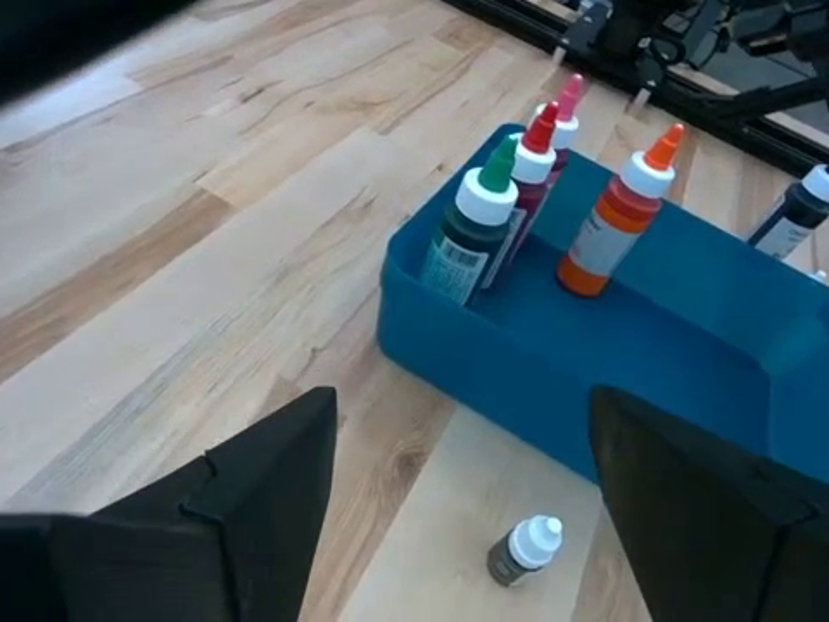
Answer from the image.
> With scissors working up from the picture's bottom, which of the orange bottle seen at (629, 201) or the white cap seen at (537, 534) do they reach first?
the white cap
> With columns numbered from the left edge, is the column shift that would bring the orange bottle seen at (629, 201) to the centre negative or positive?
negative
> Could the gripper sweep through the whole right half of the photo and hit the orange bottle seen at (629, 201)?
yes
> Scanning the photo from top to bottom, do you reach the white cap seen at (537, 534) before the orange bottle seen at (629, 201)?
no
